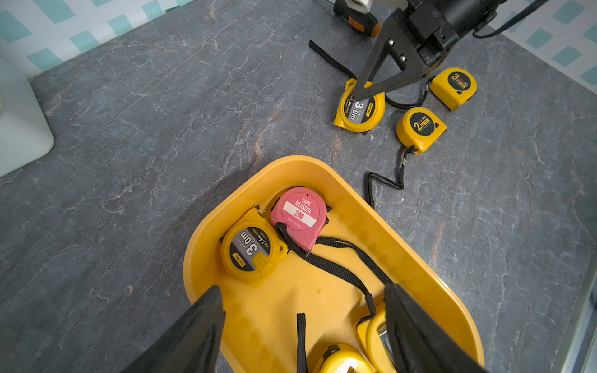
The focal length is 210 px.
For the next grasp on the tray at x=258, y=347, shift left or shift right?
Relative to the gripper, the tray is on the left.
What's the forward offset of the pink tape measure from the fingertips along the tool axis?
Along where the gripper points, the separation between its tips and the pink tape measure is 13.2 cm.
